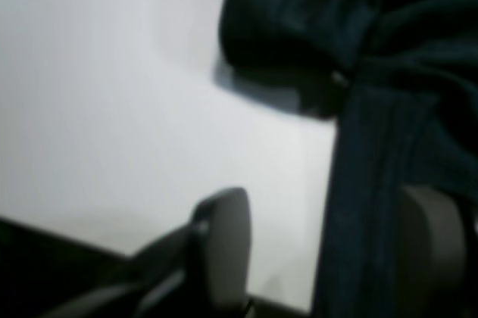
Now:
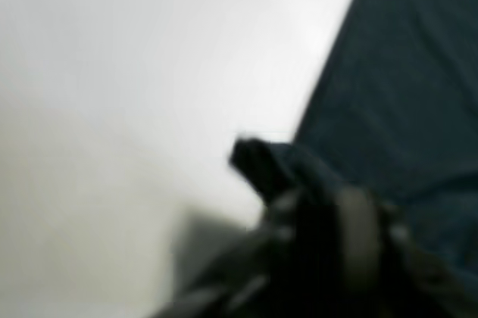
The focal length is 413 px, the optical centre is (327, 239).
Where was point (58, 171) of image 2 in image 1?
out of view
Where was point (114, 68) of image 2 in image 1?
out of view
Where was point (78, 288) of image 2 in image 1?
[136, 42]
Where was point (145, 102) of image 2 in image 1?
out of view
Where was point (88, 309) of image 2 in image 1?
[148, 60]
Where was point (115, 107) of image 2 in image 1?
out of view
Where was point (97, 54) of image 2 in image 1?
out of view
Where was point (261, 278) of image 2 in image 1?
on the gripper
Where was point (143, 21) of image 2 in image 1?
out of view
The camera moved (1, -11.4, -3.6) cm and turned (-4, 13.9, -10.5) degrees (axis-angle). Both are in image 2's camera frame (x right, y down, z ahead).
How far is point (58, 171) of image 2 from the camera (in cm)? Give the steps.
In image 1: out of view, so can't triangulate
Depth ≈ 16.2 cm
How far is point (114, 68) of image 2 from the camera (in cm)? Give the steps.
In image 1: out of view, so can't triangulate
Depth ≈ 17.5 cm
